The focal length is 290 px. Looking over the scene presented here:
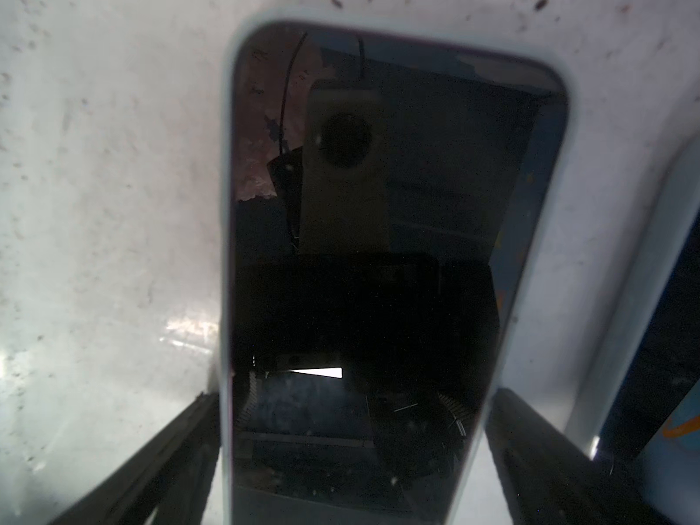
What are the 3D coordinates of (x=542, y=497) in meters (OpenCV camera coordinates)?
(0.045, 0.051, 0.071)

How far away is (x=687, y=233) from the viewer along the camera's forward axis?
7.5 centimetres

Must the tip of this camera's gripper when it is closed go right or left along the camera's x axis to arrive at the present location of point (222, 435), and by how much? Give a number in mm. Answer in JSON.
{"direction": "left", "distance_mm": 41}

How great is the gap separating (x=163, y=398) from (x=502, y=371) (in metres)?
0.108

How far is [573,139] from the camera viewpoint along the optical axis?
7.1 centimetres

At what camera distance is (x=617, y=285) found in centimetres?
8.5

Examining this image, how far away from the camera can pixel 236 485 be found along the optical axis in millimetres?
100

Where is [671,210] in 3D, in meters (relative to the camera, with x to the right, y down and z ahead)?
(0.083, -0.013, 0.076)

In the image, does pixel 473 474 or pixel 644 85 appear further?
pixel 473 474

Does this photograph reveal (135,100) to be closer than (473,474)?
Yes

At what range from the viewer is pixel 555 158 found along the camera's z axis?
7.3cm

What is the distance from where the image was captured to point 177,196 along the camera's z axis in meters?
0.074

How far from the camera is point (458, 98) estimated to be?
0.068 m

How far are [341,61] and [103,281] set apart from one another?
83 millimetres

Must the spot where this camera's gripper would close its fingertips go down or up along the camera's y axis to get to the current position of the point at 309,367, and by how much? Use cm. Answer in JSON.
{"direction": "up", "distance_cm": 1.8}

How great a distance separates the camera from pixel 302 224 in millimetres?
77

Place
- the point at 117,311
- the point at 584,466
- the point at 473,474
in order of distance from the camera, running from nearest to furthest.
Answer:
the point at 584,466, the point at 117,311, the point at 473,474

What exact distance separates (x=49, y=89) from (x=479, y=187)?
0.104 meters

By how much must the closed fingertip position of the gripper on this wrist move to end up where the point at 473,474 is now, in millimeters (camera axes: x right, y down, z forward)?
(45, 25, 12)

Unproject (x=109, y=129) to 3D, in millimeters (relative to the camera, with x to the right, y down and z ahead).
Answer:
(-57, -30, 68)

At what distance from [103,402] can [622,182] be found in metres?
0.163

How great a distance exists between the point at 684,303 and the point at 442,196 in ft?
0.236

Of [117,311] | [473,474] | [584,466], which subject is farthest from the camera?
[473,474]

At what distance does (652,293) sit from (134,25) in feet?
0.464

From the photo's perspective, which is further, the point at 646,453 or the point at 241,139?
the point at 646,453

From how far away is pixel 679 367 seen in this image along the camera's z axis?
0.283 ft

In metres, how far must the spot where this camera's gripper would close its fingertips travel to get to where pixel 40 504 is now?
0.119
